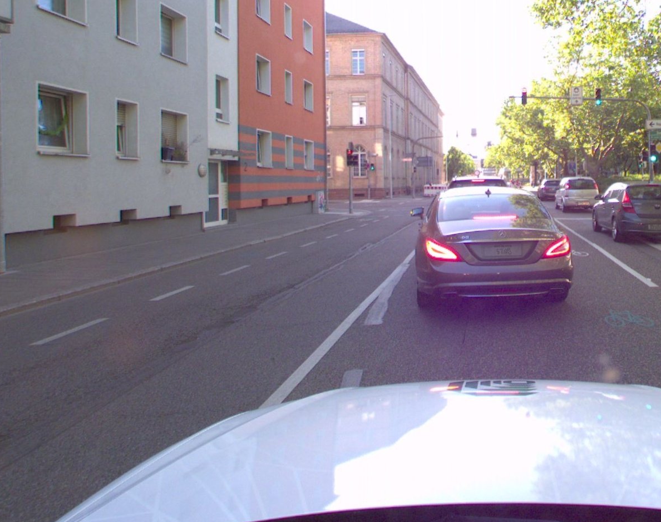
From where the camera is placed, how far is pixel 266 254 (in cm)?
1316

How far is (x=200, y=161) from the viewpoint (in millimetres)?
17213

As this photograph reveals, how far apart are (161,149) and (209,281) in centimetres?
674

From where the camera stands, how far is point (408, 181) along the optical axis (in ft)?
185

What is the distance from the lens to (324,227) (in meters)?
20.4

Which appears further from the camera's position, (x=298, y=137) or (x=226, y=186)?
(x=298, y=137)

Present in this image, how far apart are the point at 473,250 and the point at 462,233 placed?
23 centimetres

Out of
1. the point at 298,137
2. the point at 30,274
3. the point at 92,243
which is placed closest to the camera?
the point at 30,274

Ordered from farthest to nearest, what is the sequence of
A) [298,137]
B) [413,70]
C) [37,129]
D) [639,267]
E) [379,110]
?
[413,70] > [379,110] > [298,137] > [37,129] > [639,267]

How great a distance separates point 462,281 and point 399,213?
20236 millimetres

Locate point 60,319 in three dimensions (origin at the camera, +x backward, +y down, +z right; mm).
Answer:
(-7848, 604, -3045)

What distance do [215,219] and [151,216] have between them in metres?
3.86

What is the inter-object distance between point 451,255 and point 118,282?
6.60 metres

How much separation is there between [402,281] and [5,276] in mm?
6711

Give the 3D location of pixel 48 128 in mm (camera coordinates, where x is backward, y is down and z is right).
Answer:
(-13196, -2863, -5643)

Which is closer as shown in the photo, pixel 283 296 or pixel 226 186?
pixel 283 296

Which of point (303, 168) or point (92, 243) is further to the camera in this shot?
point (303, 168)

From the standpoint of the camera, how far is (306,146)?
26.6 m

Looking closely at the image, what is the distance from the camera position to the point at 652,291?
6424 mm

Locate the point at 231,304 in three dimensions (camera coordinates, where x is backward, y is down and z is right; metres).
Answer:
(-7.91, 0.52, -1.16)

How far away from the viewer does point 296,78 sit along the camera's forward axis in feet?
79.5

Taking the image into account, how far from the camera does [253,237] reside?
16290 mm

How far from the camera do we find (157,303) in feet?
27.5
